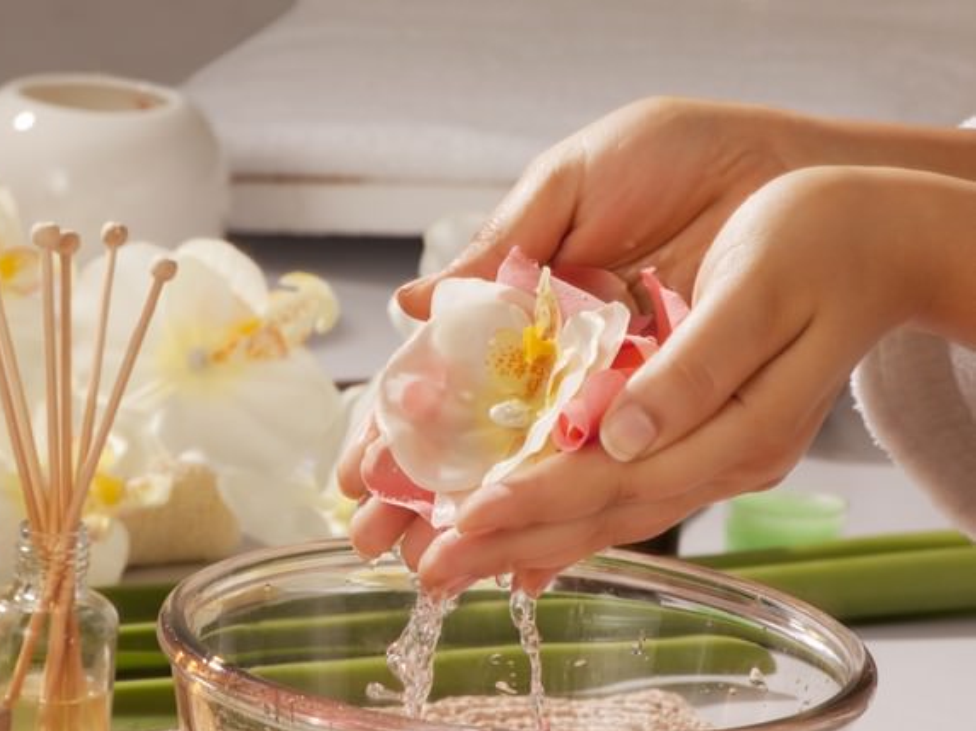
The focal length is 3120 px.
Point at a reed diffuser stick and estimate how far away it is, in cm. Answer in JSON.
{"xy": [48, 249], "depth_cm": 102.9}
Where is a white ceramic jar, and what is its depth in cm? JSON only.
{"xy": [99, 155], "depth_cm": 158.4}
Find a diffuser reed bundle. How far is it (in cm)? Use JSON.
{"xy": [62, 459], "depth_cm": 104.6}
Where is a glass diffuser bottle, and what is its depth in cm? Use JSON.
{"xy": [51, 650], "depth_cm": 103.1}
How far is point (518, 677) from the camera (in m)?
0.977
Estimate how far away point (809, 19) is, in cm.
217.8
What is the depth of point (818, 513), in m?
1.297
